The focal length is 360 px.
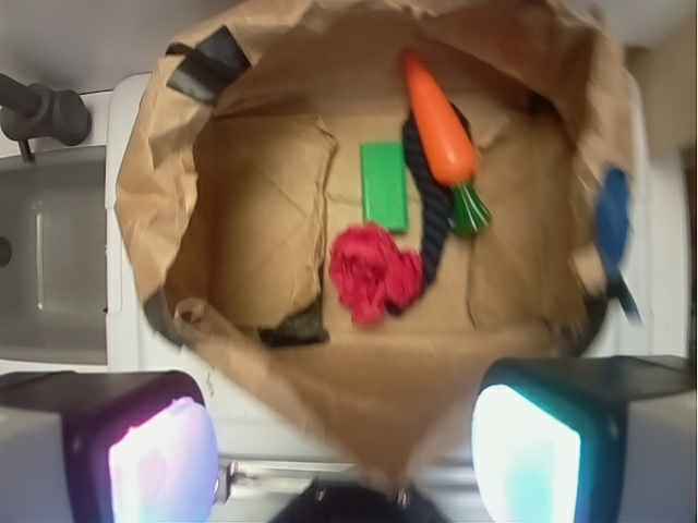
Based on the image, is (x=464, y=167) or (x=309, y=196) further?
(x=309, y=196)

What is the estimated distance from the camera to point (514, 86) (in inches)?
9.63

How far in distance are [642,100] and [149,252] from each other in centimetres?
34.4

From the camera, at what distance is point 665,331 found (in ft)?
0.804

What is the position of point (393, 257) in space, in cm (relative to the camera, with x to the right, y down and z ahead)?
(3.8, -0.6, 22.2)

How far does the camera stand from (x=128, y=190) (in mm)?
175

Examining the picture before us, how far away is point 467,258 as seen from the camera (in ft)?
0.831

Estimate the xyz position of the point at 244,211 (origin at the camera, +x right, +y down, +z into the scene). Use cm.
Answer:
(-6.4, -4.1, 26.5)

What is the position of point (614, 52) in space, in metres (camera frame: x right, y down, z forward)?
(0.131, -0.099, 0.150)

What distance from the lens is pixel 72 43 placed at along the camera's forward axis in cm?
23.1

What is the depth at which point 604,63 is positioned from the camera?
151 millimetres

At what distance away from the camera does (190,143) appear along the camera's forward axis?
0.573 ft

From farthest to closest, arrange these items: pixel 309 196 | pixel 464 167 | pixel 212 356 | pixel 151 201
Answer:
pixel 309 196, pixel 464 167, pixel 151 201, pixel 212 356

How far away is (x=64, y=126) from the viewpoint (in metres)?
0.273

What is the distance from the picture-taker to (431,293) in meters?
0.254

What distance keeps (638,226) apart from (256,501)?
1.162 feet

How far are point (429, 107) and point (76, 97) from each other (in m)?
0.280

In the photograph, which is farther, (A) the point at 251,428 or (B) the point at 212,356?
(A) the point at 251,428

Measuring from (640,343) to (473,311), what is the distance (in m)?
0.130

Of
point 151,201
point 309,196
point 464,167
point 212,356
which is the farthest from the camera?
point 309,196

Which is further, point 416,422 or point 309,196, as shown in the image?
point 309,196

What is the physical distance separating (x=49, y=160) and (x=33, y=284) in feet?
0.404

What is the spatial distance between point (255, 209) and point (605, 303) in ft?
0.710
